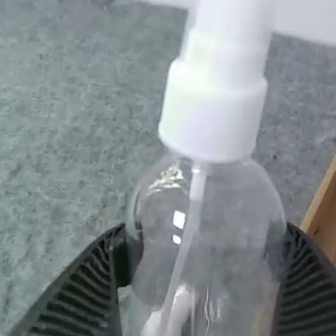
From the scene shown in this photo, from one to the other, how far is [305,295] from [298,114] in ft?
1.31

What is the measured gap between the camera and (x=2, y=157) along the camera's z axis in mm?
461

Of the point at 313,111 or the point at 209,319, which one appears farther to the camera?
the point at 313,111

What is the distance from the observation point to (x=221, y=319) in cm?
12.5

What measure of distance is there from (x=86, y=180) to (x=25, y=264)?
92mm

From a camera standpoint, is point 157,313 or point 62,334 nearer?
point 62,334

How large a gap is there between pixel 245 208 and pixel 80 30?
1.708ft

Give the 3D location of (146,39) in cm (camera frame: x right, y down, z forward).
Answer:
(-2.7, -16.7, 53.4)

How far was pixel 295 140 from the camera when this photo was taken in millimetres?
441

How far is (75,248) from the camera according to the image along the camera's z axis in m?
0.37

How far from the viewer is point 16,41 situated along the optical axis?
22.62 inches

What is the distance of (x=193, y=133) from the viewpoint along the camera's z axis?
0.346 feet

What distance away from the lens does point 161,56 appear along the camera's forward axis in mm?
510

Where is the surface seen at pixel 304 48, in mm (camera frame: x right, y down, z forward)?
(179, -157, 517)

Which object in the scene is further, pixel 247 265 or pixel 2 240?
pixel 2 240

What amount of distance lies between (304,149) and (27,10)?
0.44 metres

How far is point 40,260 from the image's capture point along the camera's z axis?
37.3 cm
